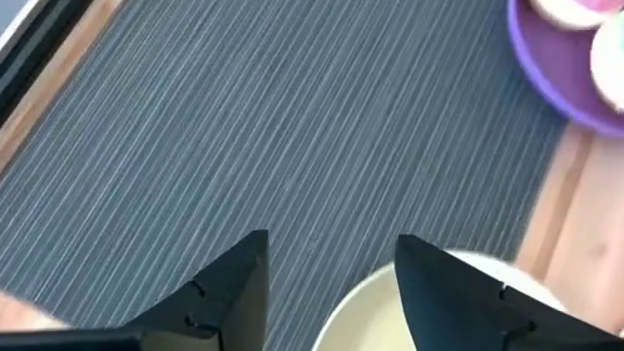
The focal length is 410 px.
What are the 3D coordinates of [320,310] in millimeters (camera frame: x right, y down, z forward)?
(6, 97, 291)

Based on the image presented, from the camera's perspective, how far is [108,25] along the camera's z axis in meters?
0.335

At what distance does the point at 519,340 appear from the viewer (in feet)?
0.195

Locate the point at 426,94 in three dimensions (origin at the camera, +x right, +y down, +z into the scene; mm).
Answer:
(96, -67, 342)

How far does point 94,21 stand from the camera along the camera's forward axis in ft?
1.091

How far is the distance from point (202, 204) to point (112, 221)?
2.63 inches

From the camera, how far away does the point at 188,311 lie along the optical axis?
2.47 inches

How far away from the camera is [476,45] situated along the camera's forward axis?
1.175ft

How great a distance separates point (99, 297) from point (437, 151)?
0.278m

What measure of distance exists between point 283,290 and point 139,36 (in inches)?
9.34

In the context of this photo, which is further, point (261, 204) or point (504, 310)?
point (261, 204)

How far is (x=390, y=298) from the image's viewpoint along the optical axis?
0.287 meters

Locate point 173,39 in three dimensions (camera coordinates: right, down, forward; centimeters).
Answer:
(-11.6, -11.3, 33.6)

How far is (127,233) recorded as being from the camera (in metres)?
0.293

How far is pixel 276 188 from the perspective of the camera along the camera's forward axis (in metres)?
0.311

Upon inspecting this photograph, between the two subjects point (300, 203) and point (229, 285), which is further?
point (300, 203)

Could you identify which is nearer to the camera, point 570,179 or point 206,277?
point 206,277

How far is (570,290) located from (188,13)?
379 mm

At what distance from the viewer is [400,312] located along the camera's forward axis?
28.9 cm

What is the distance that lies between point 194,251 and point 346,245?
0.368ft

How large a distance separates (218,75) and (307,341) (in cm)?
21.7
